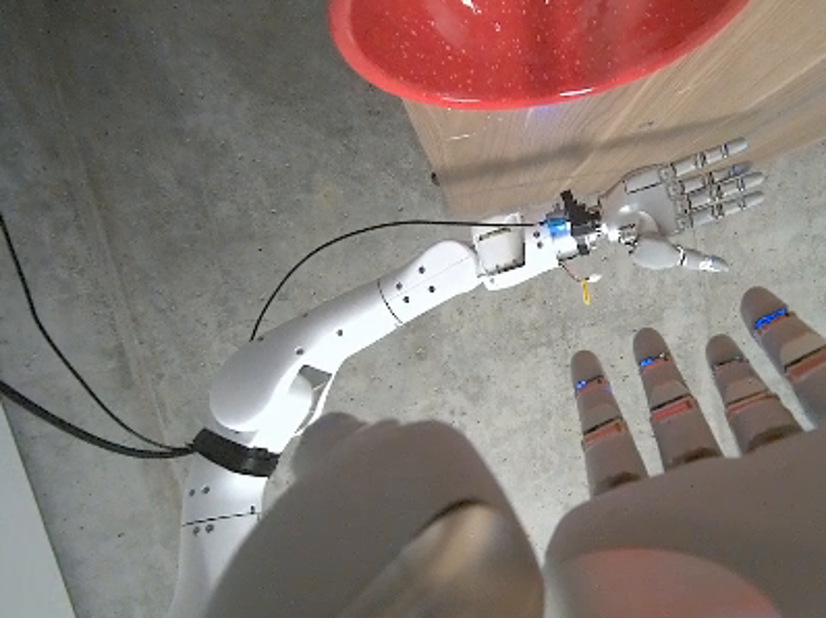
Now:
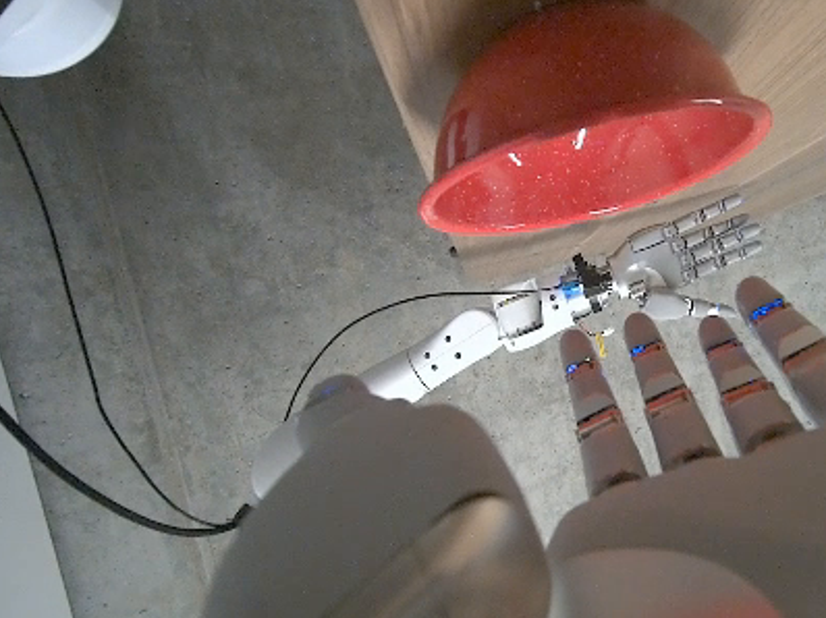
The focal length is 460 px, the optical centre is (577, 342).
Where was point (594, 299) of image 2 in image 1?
[581, 240]
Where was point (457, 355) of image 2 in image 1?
[431, 289]
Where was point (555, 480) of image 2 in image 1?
[539, 424]
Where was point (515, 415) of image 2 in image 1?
[500, 358]
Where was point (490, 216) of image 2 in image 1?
[442, 83]
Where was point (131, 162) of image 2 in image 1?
[86, 64]
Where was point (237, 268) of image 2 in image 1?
[207, 188]
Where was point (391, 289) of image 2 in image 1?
[371, 218]
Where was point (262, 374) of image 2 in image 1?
[236, 303]
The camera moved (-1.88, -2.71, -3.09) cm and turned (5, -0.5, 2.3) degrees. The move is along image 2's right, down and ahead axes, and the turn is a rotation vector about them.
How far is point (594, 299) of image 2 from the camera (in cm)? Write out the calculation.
In image 1: (581, 240)
Lens distortion: small, but non-square pixels can throw off triangulation
Depth ≈ 63.2 cm
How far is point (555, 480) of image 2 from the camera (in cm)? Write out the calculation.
In image 1: (539, 424)
Lens distortion: small, but non-square pixels can throw off triangulation
Depth ≈ 108.8 cm
